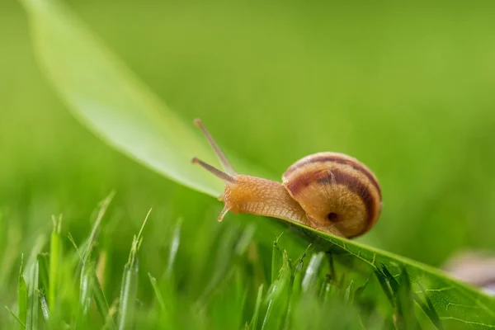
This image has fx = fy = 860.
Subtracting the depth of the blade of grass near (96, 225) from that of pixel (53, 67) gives 3.9 cm.
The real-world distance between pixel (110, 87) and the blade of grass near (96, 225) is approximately 5.0 cm.
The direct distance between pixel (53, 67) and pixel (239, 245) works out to 5.7 cm.
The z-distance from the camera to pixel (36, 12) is 19.7 cm.
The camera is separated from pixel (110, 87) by 19.3 cm.
